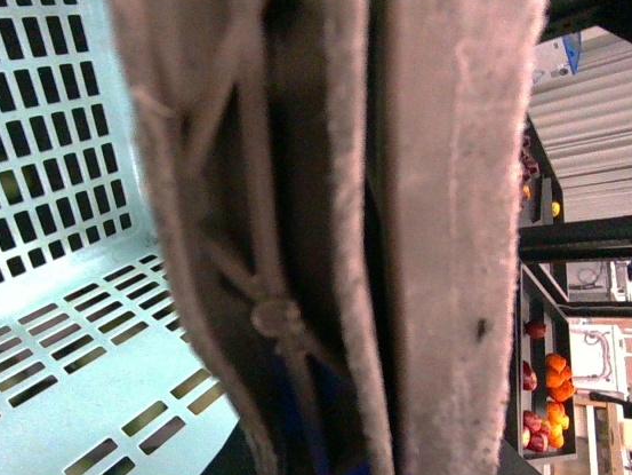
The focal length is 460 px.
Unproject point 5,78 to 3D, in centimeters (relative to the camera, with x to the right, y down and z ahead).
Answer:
(-17.7, -9.0, 25.5)

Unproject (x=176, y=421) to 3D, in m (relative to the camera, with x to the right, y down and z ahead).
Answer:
(-0.072, 0.095, 0.229)

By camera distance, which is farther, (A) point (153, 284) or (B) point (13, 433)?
(A) point (153, 284)

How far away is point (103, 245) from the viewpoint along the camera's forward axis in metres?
0.34

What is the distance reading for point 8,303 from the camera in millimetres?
286

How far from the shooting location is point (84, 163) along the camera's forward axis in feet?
1.01

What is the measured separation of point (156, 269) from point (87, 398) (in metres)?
0.11

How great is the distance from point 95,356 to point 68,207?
109 millimetres

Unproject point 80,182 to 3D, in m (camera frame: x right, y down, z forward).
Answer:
(-0.162, -0.038, 0.309)

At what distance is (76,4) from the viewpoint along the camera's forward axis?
0.898 feet

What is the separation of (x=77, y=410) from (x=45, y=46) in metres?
0.21

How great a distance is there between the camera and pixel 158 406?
23.7cm

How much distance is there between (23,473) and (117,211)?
18.8 cm

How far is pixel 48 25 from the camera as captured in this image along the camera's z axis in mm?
265

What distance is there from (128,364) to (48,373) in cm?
4.4

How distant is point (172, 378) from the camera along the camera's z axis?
25.3cm

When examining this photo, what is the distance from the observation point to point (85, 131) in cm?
30.0

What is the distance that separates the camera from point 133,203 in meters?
0.34

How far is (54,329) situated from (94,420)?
0.268 ft
